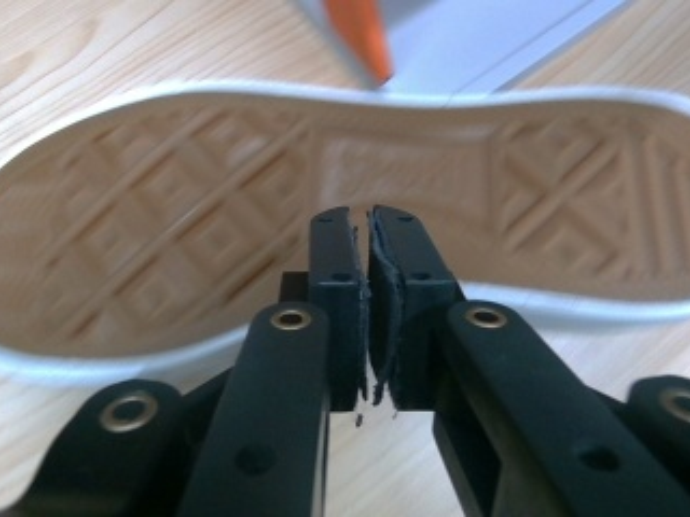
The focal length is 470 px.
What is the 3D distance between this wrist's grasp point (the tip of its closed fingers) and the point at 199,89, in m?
0.131

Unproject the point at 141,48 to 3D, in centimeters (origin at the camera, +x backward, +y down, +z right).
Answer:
(-21.1, -9.7, -9.4)

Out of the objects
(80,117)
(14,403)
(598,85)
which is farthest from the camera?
(598,85)

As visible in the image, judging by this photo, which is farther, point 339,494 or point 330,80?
point 330,80

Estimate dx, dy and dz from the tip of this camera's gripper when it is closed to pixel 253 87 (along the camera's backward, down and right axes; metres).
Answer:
(-0.102, -0.073, -0.043)

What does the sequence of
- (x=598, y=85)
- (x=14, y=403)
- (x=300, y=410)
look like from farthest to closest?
(x=598, y=85)
(x=14, y=403)
(x=300, y=410)

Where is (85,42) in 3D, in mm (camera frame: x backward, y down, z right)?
(-210, -100, -119)

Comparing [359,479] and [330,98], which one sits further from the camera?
[330,98]

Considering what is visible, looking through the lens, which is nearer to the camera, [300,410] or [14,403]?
[300,410]

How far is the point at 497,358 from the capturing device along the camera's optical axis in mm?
69

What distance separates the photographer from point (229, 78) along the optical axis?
8.30 inches

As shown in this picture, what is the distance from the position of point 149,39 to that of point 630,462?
0.775ft

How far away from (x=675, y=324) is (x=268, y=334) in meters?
0.196

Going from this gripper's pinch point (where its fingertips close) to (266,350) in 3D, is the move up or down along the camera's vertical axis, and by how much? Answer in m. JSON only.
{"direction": "down", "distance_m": 0.019}

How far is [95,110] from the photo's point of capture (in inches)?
7.93

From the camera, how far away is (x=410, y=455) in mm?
180

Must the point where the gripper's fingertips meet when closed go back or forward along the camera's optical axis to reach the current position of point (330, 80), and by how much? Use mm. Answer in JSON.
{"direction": "forward", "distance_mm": 106}

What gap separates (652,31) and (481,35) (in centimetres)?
8.9

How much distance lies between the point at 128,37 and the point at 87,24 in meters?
0.020

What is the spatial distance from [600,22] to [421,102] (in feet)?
0.356

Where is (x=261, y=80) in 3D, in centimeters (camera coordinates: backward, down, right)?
(-21.2, -8.1, -3.8)

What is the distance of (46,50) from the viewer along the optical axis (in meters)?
0.207

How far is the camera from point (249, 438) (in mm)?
56

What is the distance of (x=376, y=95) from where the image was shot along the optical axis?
8.25 inches

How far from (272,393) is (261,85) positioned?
0.589 ft

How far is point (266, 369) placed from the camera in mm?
67

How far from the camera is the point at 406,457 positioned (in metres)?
0.180
